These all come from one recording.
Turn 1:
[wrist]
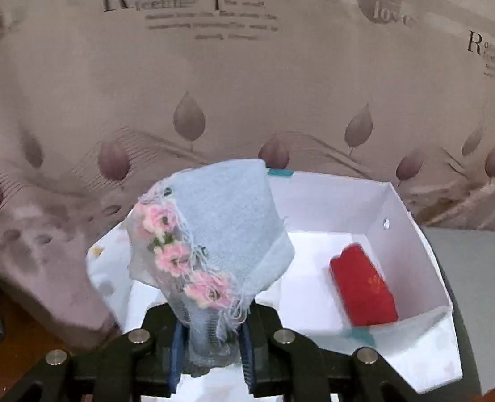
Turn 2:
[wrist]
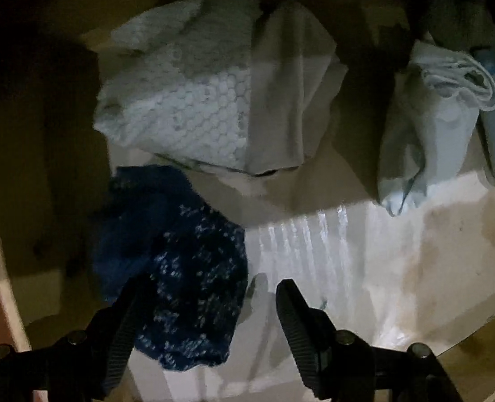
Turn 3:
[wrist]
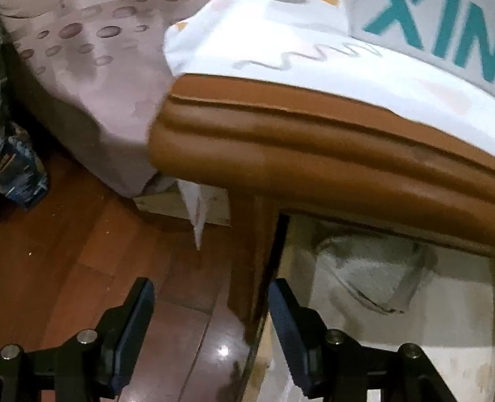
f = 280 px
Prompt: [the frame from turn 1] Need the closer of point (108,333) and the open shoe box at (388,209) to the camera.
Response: The open shoe box at (388,209)

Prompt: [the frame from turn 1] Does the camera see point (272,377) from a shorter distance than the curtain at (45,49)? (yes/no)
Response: Yes

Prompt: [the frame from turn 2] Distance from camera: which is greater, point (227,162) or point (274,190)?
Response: Point (274,190)

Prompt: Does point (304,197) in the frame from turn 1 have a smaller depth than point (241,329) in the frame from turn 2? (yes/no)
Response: No

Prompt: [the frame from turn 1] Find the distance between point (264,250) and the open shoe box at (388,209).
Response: 0.365 m

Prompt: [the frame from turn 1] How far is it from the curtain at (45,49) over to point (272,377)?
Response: 0.478 m

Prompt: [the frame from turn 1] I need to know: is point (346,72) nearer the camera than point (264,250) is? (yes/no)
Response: No

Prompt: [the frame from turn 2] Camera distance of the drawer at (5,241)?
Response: 0.083 m

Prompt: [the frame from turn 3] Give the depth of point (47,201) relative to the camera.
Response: 0.664 m

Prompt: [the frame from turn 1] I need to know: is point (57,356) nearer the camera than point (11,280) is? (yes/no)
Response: Yes

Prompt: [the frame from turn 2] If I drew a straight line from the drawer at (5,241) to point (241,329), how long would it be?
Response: 0.132 m

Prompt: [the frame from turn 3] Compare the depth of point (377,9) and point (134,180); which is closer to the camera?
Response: Point (377,9)

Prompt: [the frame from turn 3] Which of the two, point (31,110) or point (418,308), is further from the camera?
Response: Point (31,110)

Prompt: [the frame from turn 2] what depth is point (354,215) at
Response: 0.152 m

